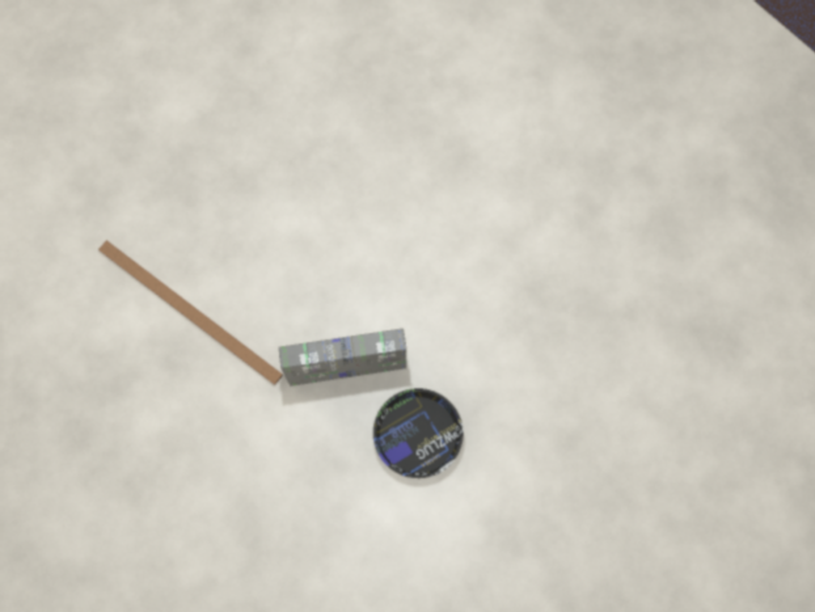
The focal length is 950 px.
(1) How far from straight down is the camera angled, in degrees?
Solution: 17
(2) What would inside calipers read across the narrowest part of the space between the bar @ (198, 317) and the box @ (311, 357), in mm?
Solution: 5
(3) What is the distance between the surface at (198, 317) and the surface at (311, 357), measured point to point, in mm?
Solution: 131
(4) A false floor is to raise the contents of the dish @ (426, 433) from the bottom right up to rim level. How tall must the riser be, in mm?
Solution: 11
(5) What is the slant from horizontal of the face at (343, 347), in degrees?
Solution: 0
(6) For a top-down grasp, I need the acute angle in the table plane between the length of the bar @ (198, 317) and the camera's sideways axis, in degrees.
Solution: 37
